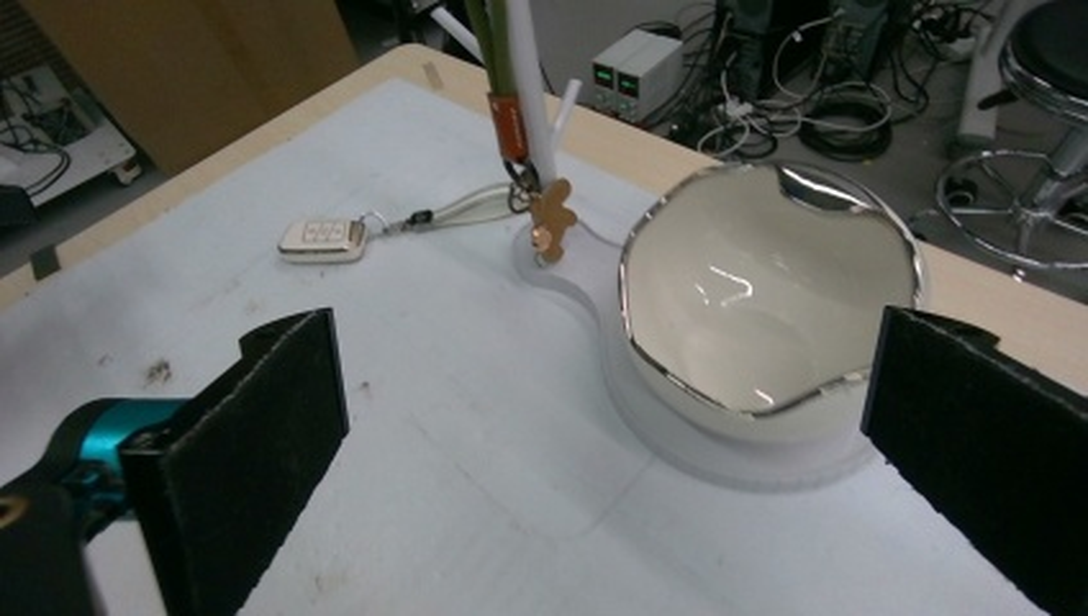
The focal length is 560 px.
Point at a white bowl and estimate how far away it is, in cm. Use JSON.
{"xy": [768, 263], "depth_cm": 30.3}
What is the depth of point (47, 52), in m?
1.767
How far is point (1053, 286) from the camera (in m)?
1.003
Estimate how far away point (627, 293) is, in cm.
26.8
